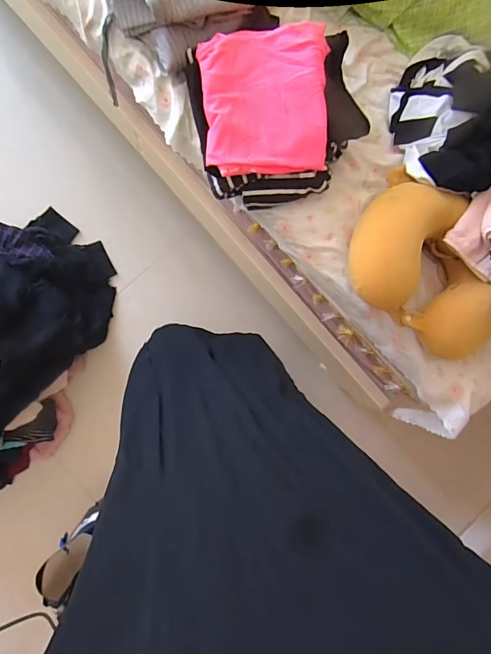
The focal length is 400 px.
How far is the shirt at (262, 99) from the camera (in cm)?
61.9
